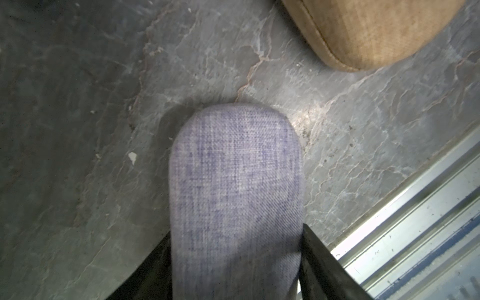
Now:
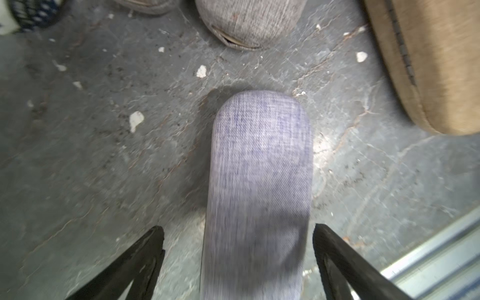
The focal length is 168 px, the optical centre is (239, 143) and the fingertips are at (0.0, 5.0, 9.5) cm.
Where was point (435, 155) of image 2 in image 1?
[373, 102]
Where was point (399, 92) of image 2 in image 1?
[294, 18]
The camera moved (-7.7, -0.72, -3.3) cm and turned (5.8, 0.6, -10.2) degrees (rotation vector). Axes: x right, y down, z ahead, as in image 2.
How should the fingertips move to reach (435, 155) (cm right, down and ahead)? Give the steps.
In image 1: (373, 102)
Lens distortion: small
With the camera's turn undone = (373, 102) rotated by (-5.8, -0.6, 10.2) degrees = (372, 143)
Disparity in x = 372 - 435 = -63 px
Pixels from centre = 372 - 239 = 133 px
Depth = (focal length * move right - pixels from centre * move ahead) / disparity = (168 * (-7.7) - 133 * (-3.3)) / (-63) = (-1293.6 - (-438.9)) / (-63) = -854.7 / (-63) = 13.6 cm
Right of the camera = (x - centre x) * depth / focal length = (435 - 239) * 13.6 / 168 = 15.9 cm
Down from the camera = (y - centre y) * depth / focal length = (155 - 143) * 13.6 / 168 = 1.0 cm
Offset = (right, down, depth) - fingertips = (15.9, 1.0, 13.6) - (0.0, 5.0, 9.5) = (15.9, -4.0, 4.1) cm
Between the fingers? no
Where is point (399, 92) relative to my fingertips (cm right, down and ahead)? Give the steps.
In image 1: (294, 18)
Lens distortion: small
With the camera's turn undone = (294, 18) rotated by (-5.8, -0.6, 10.2) degrees = (307, 53)
Disparity in x = 307 - 399 = -92 px
Pixels from centre = 307 - 239 = 68 px
Depth = (focal length * move right - pixels from centre * move ahead) / disparity = (168 * (-7.7) - 68 * (-3.3)) / (-92) = (-1293.6 - (-224.4)) / (-92) = -1069.2 / (-92) = 11.6 cm
Right of the camera ≈ 11.1 cm
Down from the camera ≈ -3.3 cm
Offset = (right, down, depth) - fingertips = (11.1, -3.3, 11.6) - (0.0, 5.0, 9.5) = (11.1, -8.3, 2.1) cm
Between the fingers? no
